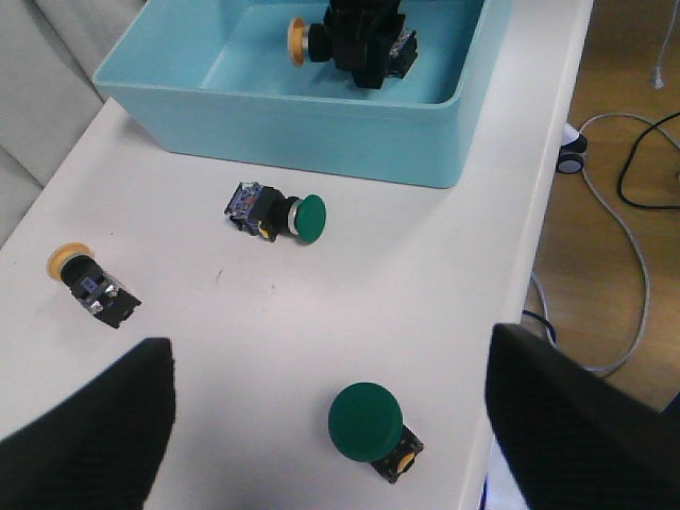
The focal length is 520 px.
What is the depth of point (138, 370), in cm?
9.1
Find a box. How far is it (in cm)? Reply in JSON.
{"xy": [202, 71], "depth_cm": 55.4}
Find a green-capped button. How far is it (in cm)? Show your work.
Pixel: (364, 414)
Endpoints: (328, 422), (402, 422)
Span in the image = 402 - 328 = 74 px
True span: about 3.7 cm
Distance = focal length * true span / span in the image = 520 * 3.7 / 74 = 26.0 cm
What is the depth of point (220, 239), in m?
0.446
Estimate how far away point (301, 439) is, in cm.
34.1
